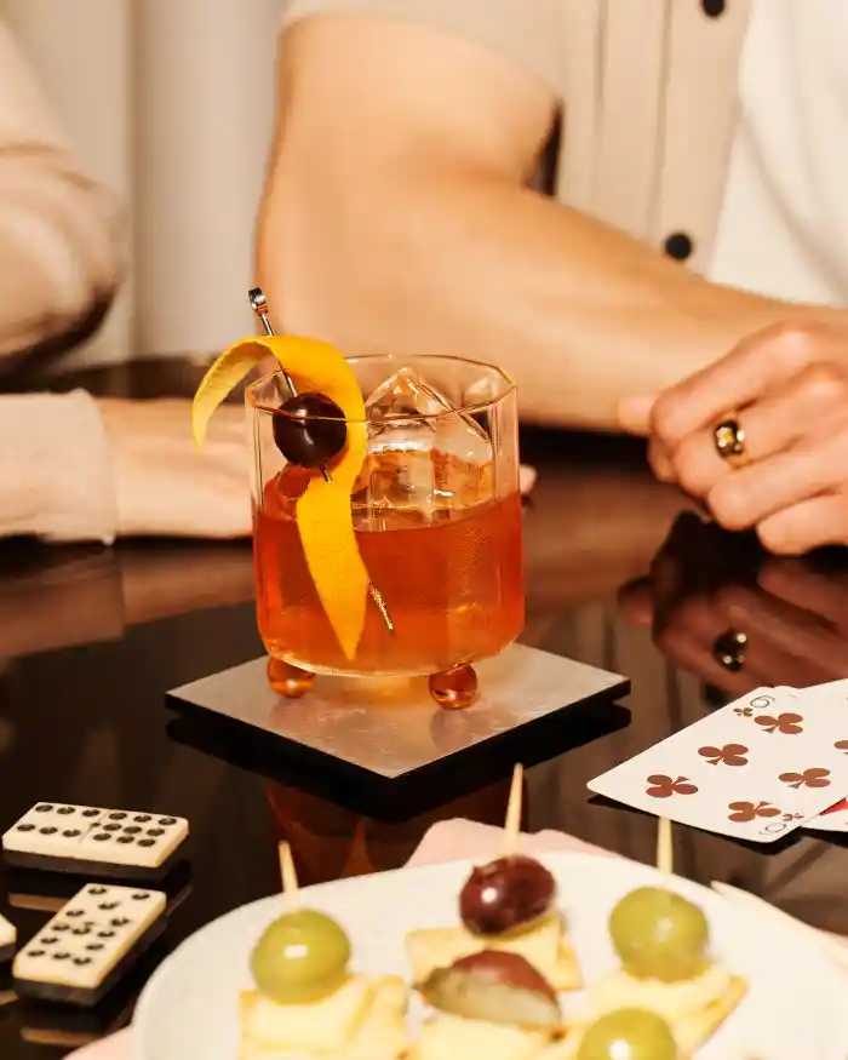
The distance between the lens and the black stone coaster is 0.754 metres.
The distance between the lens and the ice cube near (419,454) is 0.757 metres.
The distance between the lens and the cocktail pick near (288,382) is 0.778 metres.
